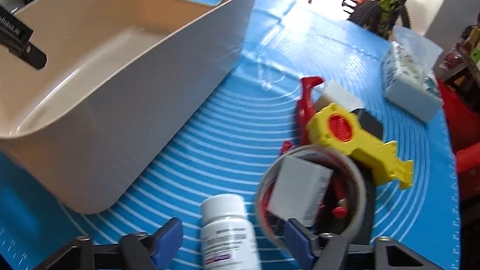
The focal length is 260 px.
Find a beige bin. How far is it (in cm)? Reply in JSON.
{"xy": [119, 82], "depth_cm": 11.7}
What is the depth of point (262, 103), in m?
0.284
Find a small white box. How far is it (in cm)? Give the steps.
Location: (300, 187)
Edge pixels: (275, 183), (322, 199)
Size in the image = √((322 − 275)² + (199 − 183)²) = 50 px
Physical size ≈ 3.8 cm
Distance from the camera = focal length × physical size / size in the image = 260 × 3.8 / 50 = 19.8 cm
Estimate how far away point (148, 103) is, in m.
0.157
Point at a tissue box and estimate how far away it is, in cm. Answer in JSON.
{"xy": [411, 90], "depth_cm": 30.3}
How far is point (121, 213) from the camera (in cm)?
19.2
